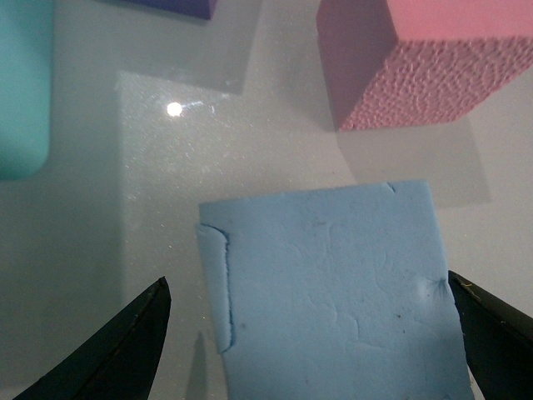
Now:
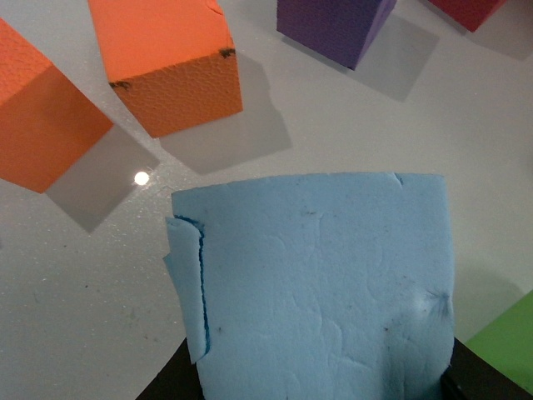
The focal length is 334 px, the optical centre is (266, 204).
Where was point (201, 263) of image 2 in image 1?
moved
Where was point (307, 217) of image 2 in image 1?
moved
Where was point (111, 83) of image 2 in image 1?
out of view
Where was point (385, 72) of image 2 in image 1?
out of view
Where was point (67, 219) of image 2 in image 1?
out of view
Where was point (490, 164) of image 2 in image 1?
out of view
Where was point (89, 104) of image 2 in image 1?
out of view
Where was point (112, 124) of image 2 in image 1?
out of view
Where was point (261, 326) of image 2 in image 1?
moved
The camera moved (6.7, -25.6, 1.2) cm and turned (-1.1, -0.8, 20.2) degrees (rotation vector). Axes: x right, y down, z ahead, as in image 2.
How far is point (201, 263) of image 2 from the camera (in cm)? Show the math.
Same point in image 1: it moved, so can't triangulate
Depth by eye ≈ 6.7 cm
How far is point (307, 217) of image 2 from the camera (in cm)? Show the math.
Same point in image 1: it moved, so can't triangulate
Depth by eye ≈ 6.8 cm
